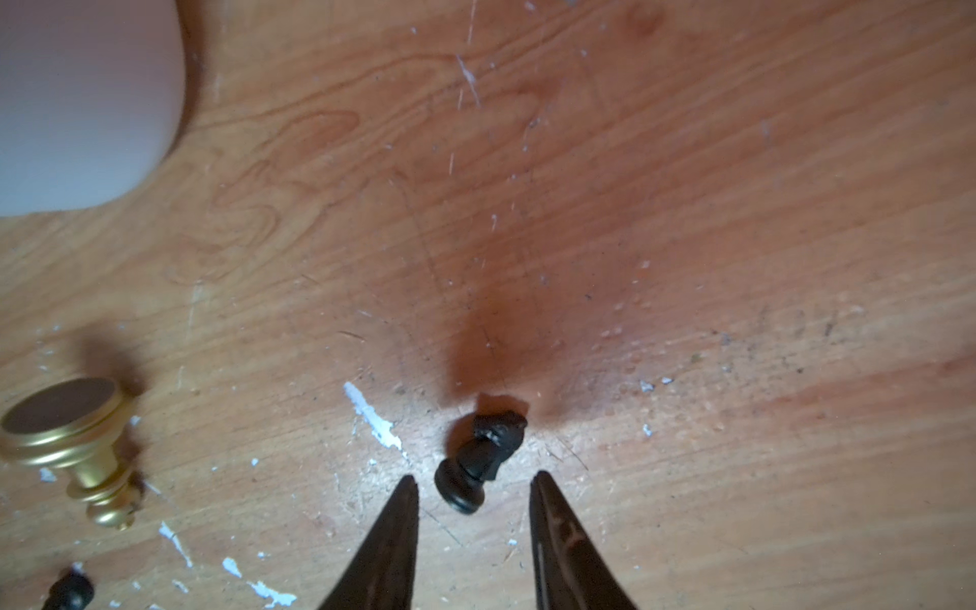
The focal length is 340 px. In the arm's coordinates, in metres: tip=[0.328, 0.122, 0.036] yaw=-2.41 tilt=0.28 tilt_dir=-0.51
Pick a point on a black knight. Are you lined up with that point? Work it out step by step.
Black knight: pixel (488, 449)
Where the gripper would land: (483, 462)
Offset right in the image ≈ 0.001 m
Offset up in the image ≈ 0.003 m
Image right, in the arm's axes = (cos(yaw), sin(yaw)) = (cos(-2.41), sin(-2.41)) = (-0.744, -0.668)
Image up, in the arm's axes = (-sin(yaw), cos(yaw)) = (0.668, -0.744)
Move = offset right × image right + offset up × image up = 0.001 × (-0.744, -0.668) + 0.003 × (0.668, -0.744) = (0.001, -0.003) m
Goal = tip + move = (0.328, 0.122) + (0.001, -0.003) = (0.329, 0.119) m
Distance to move = √(0.001² + (-0.003)²) = 0.003 m
Lined up (within 0.02 m)? 0.003 < 0.02, so yes
